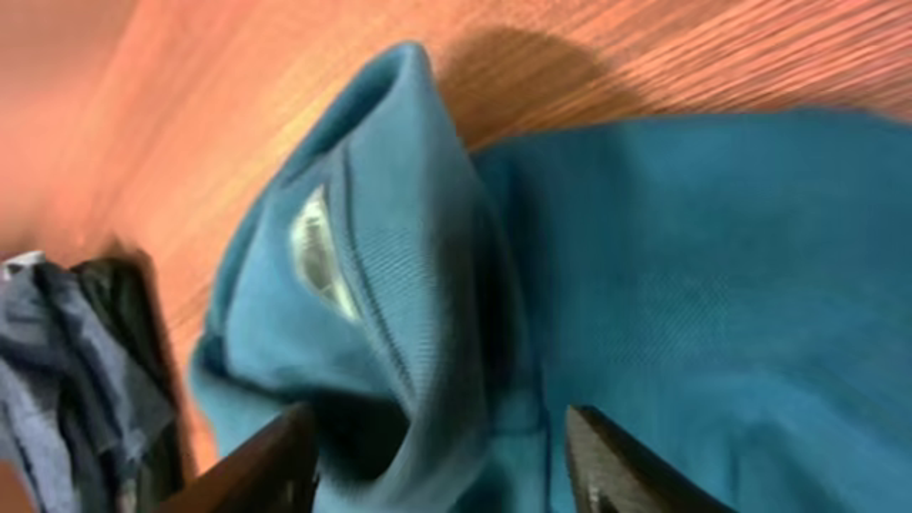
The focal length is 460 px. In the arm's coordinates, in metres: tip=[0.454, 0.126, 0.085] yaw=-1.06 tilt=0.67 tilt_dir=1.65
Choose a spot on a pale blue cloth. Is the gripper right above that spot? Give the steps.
Pale blue cloth: pixel (647, 268)
Where the gripper would land: (588, 325)
Offset right in the picture ≈ 0.018 m
Offset up in the picture ≈ 0.022 m
Picture right, in the arm's axes = (cos(yaw), sin(yaw)) = (cos(-1.06), sin(-1.06)) = (0.489, -0.872)
Picture up, in the arm's axes = (-sin(yaw), cos(yaw)) = (0.872, 0.489)
Move = offset right × picture right + offset up × picture up = 0.018 × (0.489, -0.872) + 0.022 × (0.872, 0.489) = (0.028, -0.005) m
New position = tip + move = (0.454, 0.126) + (0.028, -0.005) = (0.482, 0.121) m
Distance to move = √(0.028² + (-0.005)²) = 0.028 m
Lined up (within 0.02 m)? 0.028 ≥ 0.02, so no
